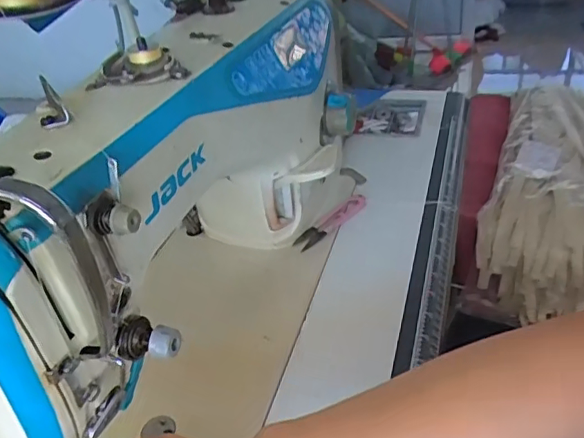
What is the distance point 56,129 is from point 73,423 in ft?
0.515

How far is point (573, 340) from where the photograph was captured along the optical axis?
0.298 m

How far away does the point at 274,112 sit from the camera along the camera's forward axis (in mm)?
439

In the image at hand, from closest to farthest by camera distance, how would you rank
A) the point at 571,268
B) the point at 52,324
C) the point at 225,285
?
the point at 52,324, the point at 225,285, the point at 571,268

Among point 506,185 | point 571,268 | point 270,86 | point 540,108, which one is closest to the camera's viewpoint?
point 270,86

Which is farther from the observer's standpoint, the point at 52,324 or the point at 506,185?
the point at 506,185

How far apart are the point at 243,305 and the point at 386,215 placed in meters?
0.198

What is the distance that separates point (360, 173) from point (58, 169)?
0.428 m

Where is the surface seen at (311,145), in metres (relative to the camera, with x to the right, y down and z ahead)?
(0.018, -0.069, 0.515)

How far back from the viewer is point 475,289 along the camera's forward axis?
2.831 feet

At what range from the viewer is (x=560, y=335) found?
306 mm

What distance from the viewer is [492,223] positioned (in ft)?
2.633

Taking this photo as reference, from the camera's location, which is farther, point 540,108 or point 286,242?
point 540,108

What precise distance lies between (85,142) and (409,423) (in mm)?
229

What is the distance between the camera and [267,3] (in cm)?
67.6

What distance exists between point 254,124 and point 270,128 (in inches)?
0.81

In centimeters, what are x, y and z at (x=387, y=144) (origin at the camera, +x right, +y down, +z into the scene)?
(12.5, -9.8, 70.9)

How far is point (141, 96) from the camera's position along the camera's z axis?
1.132ft

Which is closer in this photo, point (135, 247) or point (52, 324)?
point (52, 324)

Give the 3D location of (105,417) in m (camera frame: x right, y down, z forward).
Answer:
(-0.105, 0.112, 0.312)

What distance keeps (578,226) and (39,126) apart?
0.712m

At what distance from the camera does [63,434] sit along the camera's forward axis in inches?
11.24

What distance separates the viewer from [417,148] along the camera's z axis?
68.4 cm
